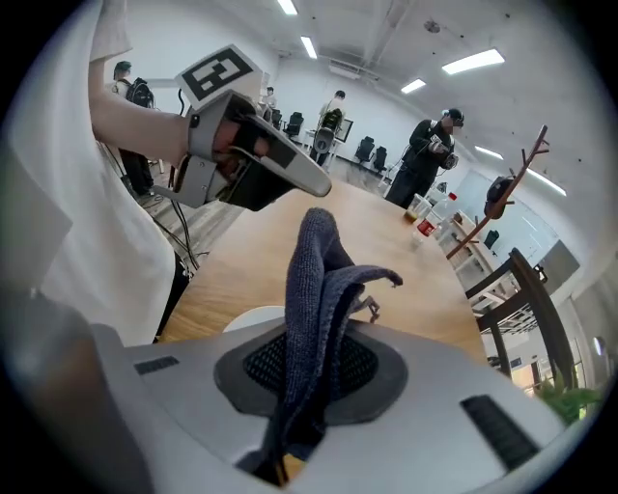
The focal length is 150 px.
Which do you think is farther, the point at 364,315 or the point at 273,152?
the point at 364,315

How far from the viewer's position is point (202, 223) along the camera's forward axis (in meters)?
1.193

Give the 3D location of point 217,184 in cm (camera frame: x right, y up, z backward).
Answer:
(-9.2, 5.9, -12.1)

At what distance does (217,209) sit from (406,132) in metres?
6.042

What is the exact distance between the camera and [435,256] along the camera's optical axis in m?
0.489

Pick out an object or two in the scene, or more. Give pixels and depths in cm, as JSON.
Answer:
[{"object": "dark blue cloth", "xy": [314, 281], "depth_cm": 8.2}]

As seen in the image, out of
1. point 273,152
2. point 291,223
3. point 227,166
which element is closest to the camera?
point 273,152

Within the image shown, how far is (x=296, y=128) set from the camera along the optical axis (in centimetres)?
428.7

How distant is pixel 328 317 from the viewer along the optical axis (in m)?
0.077

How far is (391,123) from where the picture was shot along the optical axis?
3.784 metres

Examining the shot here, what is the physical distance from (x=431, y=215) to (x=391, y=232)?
0.583 ft

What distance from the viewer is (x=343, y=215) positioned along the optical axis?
17.90 inches

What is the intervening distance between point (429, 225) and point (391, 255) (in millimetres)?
252

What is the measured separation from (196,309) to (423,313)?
0.448m

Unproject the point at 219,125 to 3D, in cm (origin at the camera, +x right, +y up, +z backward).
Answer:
(-7.5, 9.7, -8.6)

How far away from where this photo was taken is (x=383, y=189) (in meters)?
3.929

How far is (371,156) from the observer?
15.440 ft

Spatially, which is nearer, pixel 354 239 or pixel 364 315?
pixel 364 315
